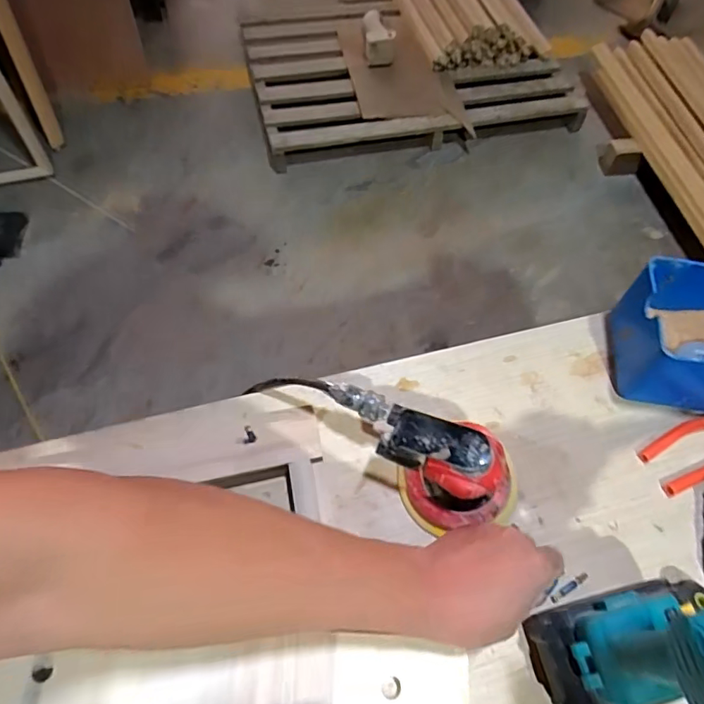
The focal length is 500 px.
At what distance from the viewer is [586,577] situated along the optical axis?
0.450 m

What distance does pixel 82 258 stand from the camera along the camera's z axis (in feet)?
5.016

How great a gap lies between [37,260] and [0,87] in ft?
1.745

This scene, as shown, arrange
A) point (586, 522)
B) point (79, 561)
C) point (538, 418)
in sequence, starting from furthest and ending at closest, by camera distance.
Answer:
point (538, 418), point (586, 522), point (79, 561)

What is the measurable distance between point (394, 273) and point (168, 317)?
0.668m

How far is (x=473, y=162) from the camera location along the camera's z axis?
179.3 centimetres

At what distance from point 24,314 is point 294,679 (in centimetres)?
139.6

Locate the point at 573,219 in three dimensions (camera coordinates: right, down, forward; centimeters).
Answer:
(74.9, -44.9, 162.8)

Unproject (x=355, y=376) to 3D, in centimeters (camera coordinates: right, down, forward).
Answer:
(0.5, 2.6, 54.6)

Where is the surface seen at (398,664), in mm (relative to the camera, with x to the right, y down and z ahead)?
(36, 233, 386)

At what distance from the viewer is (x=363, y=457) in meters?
0.509

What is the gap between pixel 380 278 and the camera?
1.544 metres

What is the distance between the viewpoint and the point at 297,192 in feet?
5.450

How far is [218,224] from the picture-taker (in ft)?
5.239

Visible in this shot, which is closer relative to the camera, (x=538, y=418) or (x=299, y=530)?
(x=299, y=530)

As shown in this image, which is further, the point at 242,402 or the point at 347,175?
the point at 347,175

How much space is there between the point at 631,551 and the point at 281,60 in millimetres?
1872

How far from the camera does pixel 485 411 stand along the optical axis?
535 mm

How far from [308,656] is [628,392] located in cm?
39.9

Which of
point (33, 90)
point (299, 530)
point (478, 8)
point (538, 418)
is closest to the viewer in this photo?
point (299, 530)

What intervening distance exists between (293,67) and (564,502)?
181.3 cm

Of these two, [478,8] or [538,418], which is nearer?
[538,418]

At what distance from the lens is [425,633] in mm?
339
